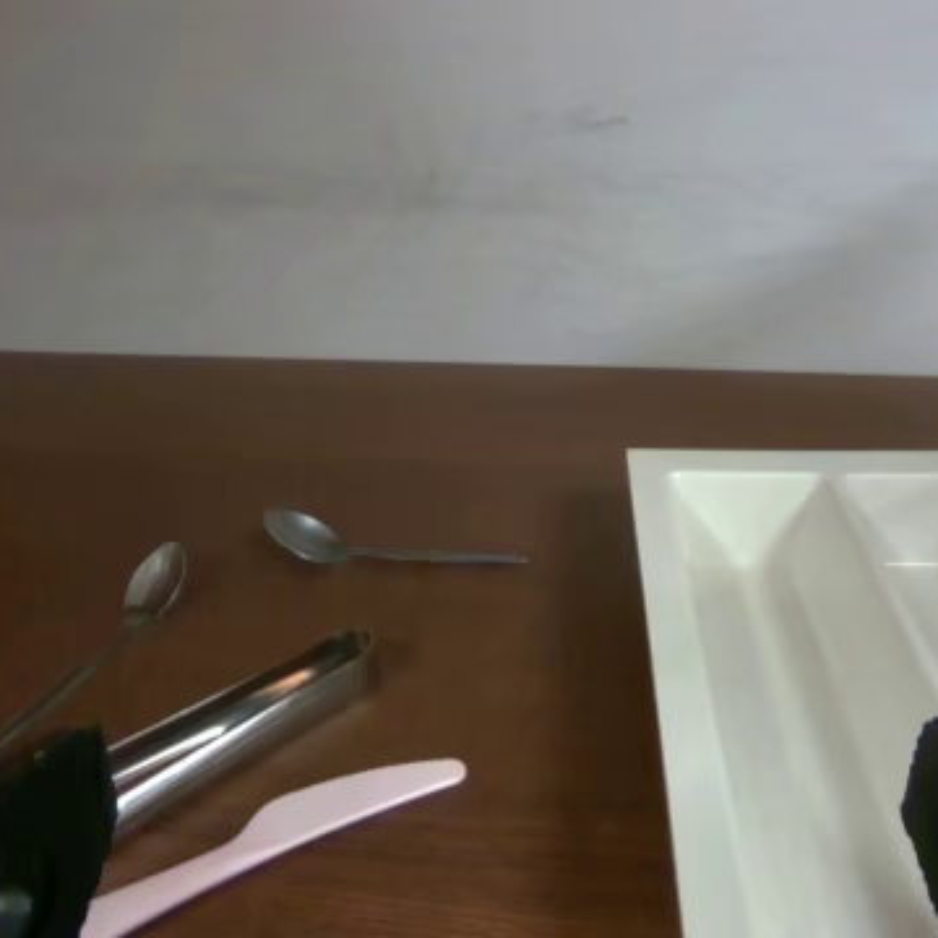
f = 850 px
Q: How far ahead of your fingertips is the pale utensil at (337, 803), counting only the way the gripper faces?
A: 14 cm along the approach axis.
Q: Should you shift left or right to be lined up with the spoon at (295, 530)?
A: Confirmed: left.
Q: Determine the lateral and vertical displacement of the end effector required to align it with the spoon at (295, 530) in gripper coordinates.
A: The gripper should go 11 cm left and 14 cm down.
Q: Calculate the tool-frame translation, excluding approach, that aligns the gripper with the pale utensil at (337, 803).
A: You'd move 6 cm left and 16 cm down.
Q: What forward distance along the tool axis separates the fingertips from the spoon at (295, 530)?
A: Approx. 29 cm.
